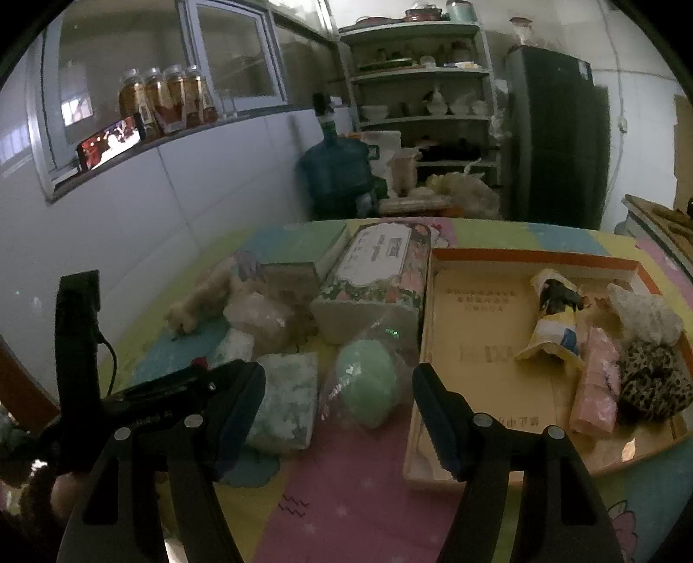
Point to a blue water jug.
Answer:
(337, 169)

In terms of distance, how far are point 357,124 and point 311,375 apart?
185.5cm

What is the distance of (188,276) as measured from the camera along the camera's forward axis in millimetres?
436

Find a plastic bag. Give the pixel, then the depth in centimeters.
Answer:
(367, 380), 15.9 centimeters

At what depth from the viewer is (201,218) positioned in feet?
1.72

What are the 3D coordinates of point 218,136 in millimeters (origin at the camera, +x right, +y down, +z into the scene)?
(-306, -401, 533)

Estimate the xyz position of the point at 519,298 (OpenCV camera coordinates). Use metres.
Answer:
(0.179, 0.002, 0.223)

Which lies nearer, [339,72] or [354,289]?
[354,289]

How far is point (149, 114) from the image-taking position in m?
0.33

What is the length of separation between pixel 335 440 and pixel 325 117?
985 millimetres

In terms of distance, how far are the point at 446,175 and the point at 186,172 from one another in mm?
1057

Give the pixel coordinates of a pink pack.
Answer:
(596, 385)

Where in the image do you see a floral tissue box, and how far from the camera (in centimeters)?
(376,276), 20.7 centimeters

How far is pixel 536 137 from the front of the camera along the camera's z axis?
1.10 metres

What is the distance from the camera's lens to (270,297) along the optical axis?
27.5 cm

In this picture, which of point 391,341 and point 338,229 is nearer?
point 391,341

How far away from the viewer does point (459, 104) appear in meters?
1.32

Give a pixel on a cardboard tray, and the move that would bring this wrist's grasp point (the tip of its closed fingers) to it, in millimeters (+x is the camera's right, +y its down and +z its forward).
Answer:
(476, 346), offset (110, 5, 68)

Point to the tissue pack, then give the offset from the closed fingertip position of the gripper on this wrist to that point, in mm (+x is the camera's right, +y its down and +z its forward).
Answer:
(286,399), offset (-39, 36, 45)

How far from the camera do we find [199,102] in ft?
1.45

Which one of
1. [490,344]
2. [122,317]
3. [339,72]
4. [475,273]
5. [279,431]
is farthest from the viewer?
[339,72]

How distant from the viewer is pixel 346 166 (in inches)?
34.73

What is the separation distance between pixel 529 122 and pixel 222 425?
1.91 meters
